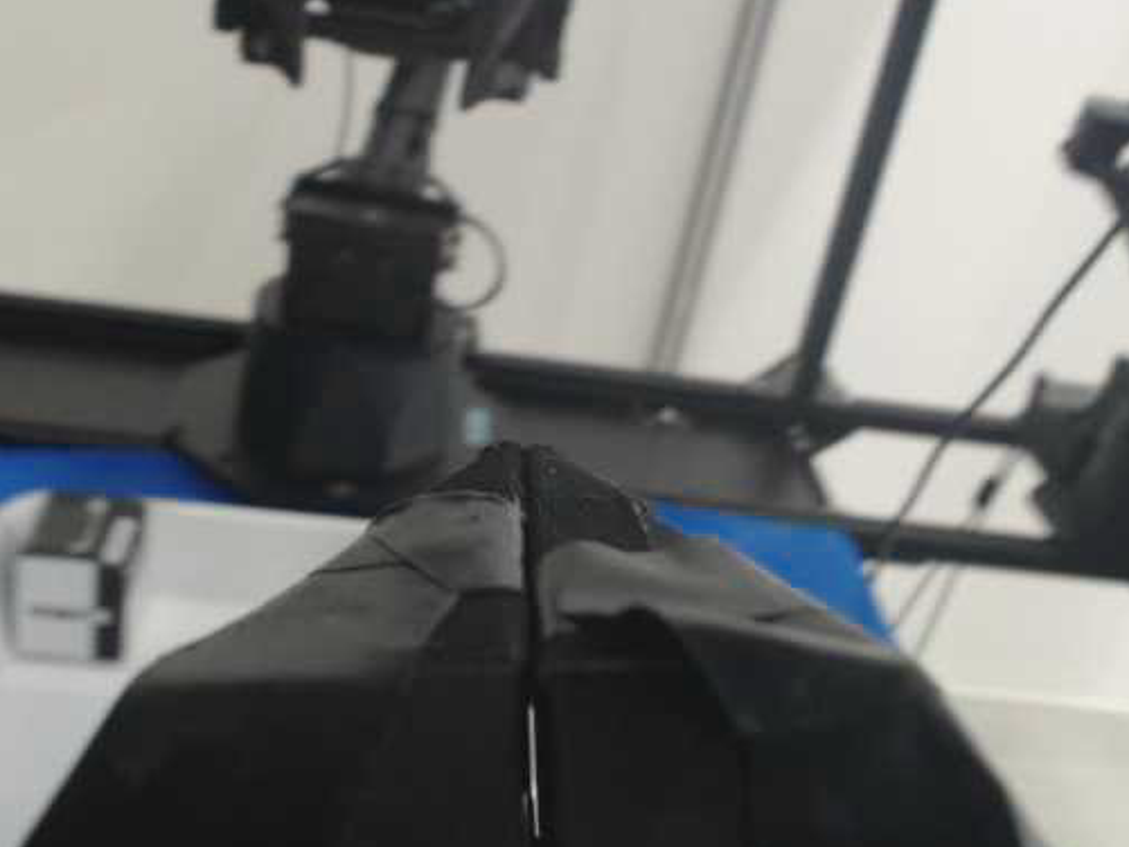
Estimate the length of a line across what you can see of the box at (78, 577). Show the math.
Actual span ≈ 5.0 cm
Edge pixels: (13, 570), (130, 583)
Span in pixels = √((130 − 13)² + (583 − 570)²) = 118 px
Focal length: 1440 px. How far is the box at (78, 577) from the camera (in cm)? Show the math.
Distance = focal length × actual span ÷ span in pixels = 1440 × 5.0 ÷ 118 = 61.0 cm
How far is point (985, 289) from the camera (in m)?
1.668
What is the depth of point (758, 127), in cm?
149.4
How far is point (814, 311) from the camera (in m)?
0.978
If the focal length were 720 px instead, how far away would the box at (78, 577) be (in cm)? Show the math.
Distance = focal length × actual span ÷ span in pixels = 720 × 5.0 ÷ 118 = 30.5 cm
